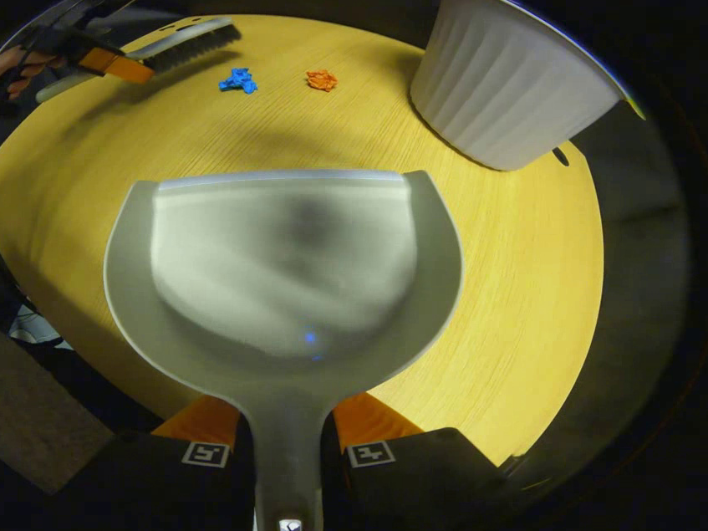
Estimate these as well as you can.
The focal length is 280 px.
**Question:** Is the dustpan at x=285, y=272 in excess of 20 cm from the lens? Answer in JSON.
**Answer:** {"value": false}

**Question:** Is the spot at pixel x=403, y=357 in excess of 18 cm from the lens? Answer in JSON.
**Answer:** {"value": false}

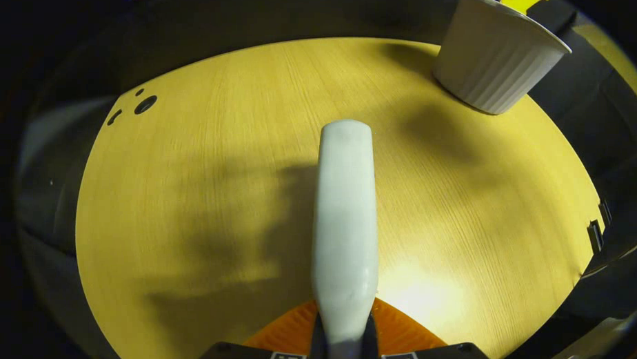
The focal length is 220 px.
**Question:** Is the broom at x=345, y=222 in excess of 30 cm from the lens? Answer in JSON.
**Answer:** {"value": false}

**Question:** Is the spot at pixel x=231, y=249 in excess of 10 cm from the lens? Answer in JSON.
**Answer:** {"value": true}

